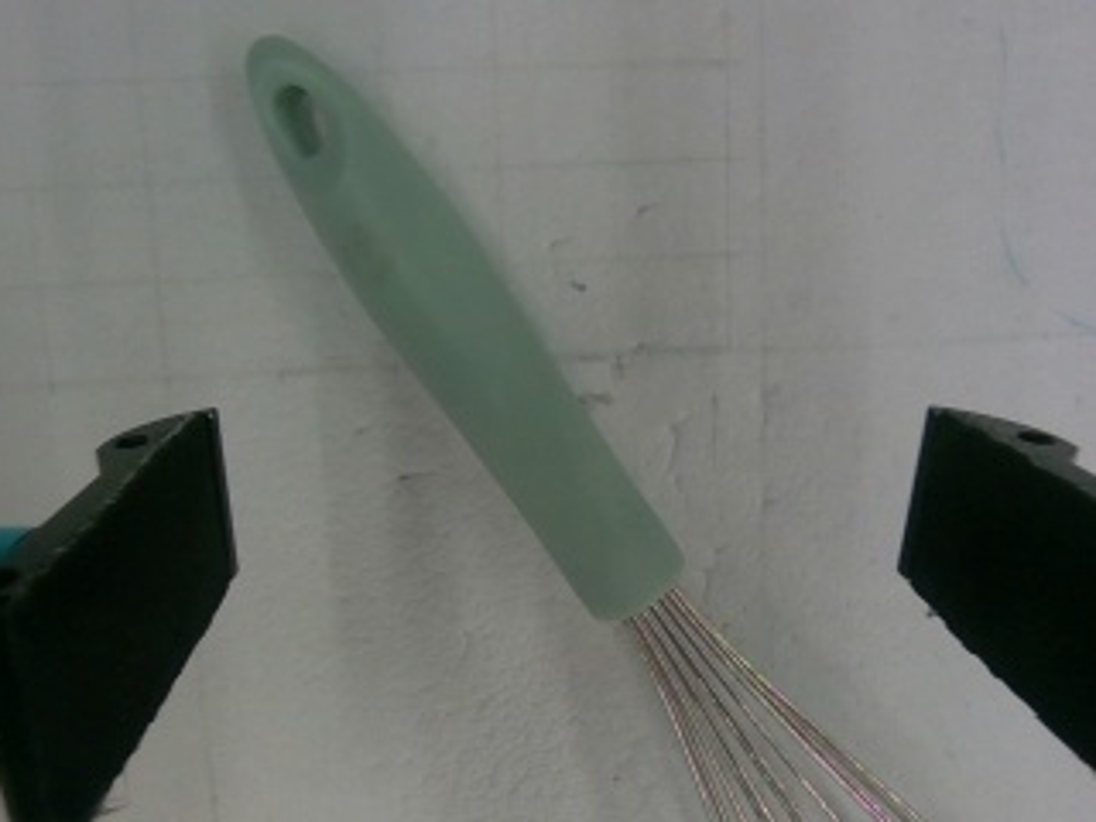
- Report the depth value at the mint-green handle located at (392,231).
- 13.2 cm
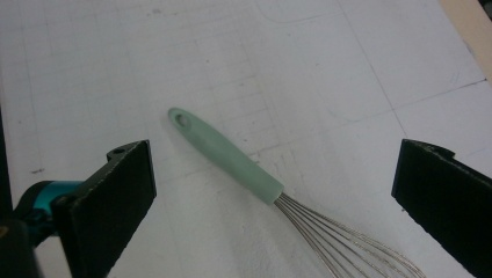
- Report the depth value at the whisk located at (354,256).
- 22.2 cm
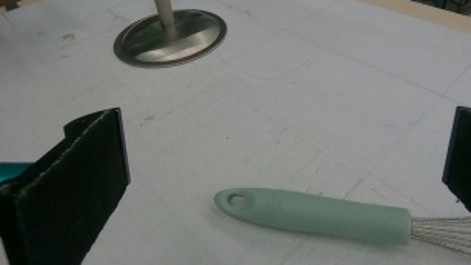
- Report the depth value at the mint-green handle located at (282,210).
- 21.5 cm
